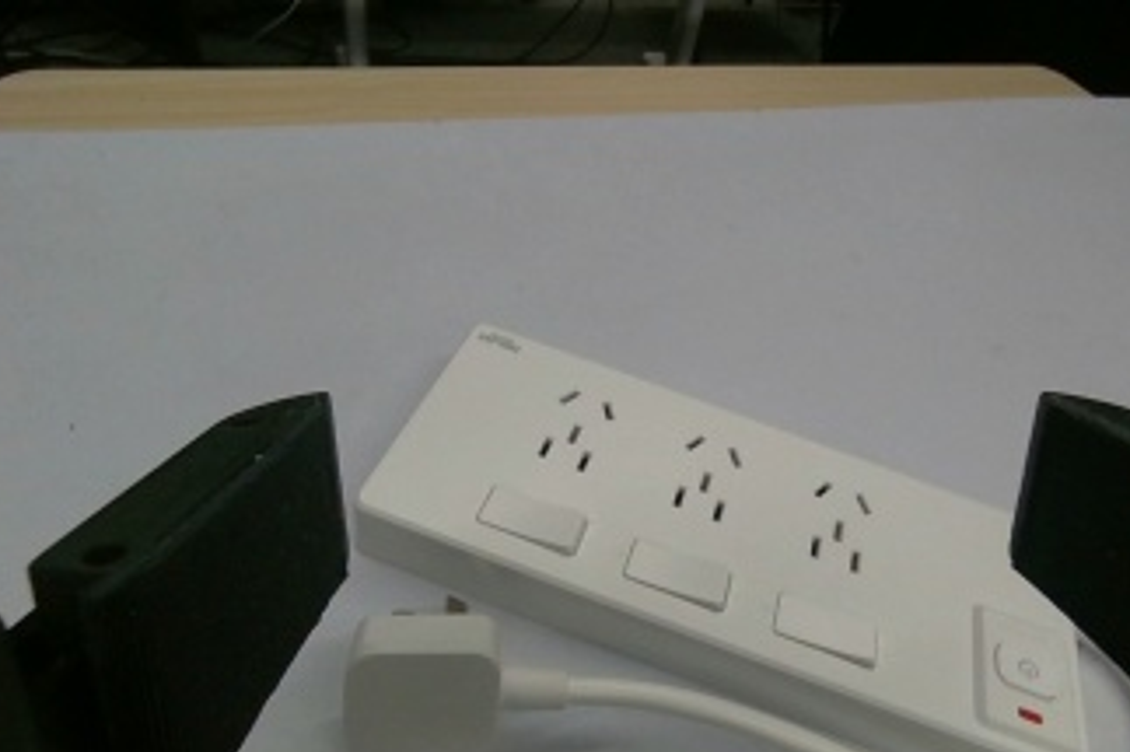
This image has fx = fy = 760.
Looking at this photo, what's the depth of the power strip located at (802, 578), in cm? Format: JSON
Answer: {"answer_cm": 22.4}
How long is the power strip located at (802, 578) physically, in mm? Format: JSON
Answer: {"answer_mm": 210}
